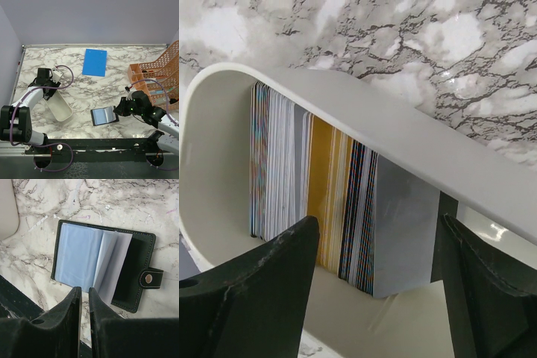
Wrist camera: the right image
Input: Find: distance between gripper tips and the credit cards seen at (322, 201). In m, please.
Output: 0.033 m
